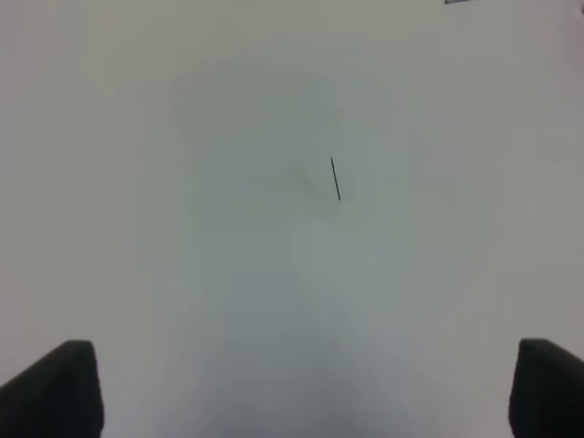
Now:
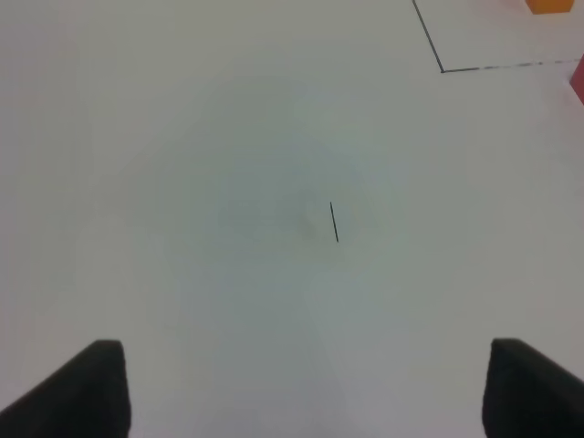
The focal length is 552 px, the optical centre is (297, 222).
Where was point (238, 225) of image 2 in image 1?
[237, 187]
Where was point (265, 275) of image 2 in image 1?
[267, 238]
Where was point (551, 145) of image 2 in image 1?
[560, 85]
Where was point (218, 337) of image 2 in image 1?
[224, 304]
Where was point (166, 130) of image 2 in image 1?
[155, 82]
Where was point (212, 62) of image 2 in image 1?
[198, 0]
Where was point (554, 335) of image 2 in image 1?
[556, 290]
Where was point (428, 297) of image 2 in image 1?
[431, 255]
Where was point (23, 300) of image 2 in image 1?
[26, 273]
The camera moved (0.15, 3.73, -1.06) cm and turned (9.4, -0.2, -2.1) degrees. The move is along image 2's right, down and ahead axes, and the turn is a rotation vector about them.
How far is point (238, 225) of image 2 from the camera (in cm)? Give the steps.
Match in image 1: (237, 187)
Lens distortion: small
With the camera's turn undone = (237, 187) rotated by (-9.4, 0.2, 2.1) degrees = (238, 276)
Parallax in y = 276 - 225 = 51 px
Pixels from centre = 276 - 222 = 54 px
Depth = (focal length · move down - pixels from centre · move ahead) / parallax = (552 · 3.73 - 54 · (-1.06)) / 51 = (2058.96 - (-57.24)) / 51 = 2116.2 / 51 = 41.5 cm
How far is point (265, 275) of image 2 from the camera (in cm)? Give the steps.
Match in image 1: (267, 238)
Lens distortion: small
With the camera's turn undone = (267, 238) rotated by (-9.4, 0.2, 2.1) degrees = (266, 329)
Parallax in y = 329 - 275 = 54 px
Pixels from centre = 329 - 222 = 107 px
Depth = (focal length · move down - pixels from centre · move ahead) / parallax = (552 · 3.73 - 107 · (-1.06)) / 54 = (2058.96 - (-113.42)) / 54 = 2172.38 / 54 = 40.2 cm
